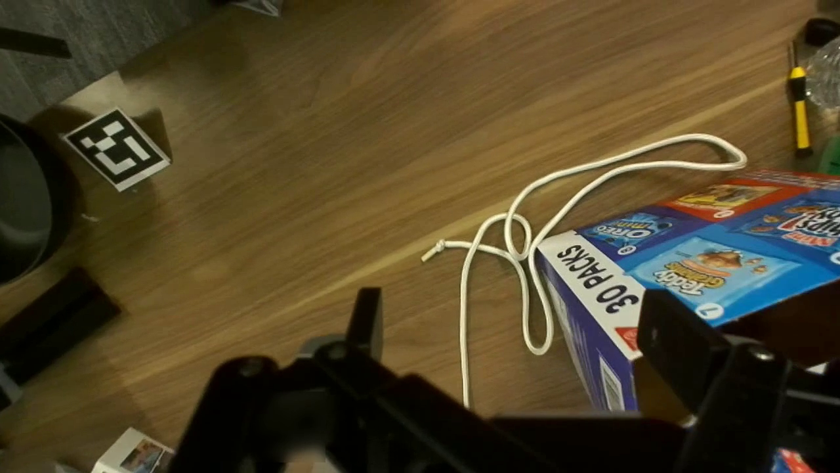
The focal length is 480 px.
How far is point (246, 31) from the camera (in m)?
0.469
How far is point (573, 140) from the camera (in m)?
0.483
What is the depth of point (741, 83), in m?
0.465
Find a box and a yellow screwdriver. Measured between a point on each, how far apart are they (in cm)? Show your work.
Box: at (733, 245), depth ≈ 35.3 cm
Yellow screwdriver: at (797, 71), depth ≈ 45.4 cm
Gap across the image ≈ 20.5 cm
Depth gap = 45.4 − 35.3 = 10.1 cm
Straight-line distance = √(gap across the image² + depth gap²) = √(20.5² + 10.1²) = 22.9 cm
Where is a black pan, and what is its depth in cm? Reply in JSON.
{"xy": [24, 225], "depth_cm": 52.1}
